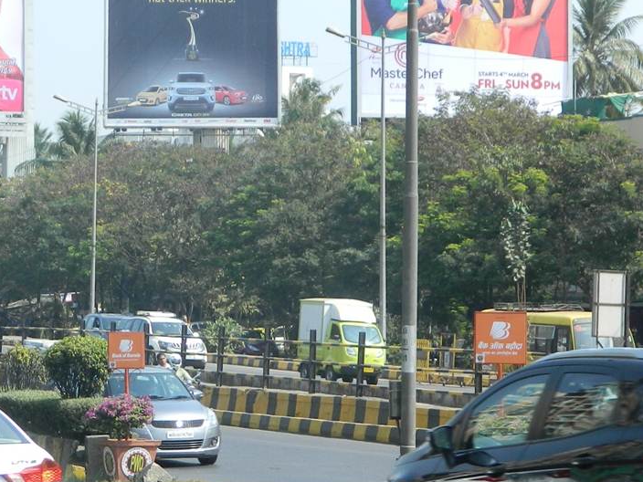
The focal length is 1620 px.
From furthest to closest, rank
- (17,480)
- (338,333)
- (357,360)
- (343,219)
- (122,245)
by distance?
(122,245), (343,219), (338,333), (357,360), (17,480)

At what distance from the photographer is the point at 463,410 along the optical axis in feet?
32.5

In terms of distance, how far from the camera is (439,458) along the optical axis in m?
10.3

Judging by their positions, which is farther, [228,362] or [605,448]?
[228,362]

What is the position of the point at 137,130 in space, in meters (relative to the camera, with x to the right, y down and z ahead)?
(-8.76, -5.29, 76.99)

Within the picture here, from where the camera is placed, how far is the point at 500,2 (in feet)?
227

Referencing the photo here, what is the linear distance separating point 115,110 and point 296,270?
65.2ft

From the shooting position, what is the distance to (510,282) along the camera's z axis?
49461 mm

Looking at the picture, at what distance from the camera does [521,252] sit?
158ft

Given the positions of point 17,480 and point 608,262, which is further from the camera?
point 608,262

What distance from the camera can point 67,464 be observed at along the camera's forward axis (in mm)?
21182

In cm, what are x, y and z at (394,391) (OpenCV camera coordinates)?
(136, 283, 3062)

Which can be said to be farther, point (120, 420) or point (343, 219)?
point (343, 219)

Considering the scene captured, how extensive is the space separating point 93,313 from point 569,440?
45.8 meters

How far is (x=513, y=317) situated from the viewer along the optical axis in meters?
25.0

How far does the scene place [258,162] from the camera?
64654mm

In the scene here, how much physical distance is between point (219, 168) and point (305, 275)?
43.1ft

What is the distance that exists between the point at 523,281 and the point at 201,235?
80.5 feet

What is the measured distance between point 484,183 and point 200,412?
2645 centimetres

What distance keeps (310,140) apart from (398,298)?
794 cm

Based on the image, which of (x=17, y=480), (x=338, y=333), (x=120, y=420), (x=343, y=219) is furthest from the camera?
(x=343, y=219)

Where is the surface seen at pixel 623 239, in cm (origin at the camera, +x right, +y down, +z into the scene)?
(888, -3, 4869)

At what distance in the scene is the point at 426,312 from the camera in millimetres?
52918
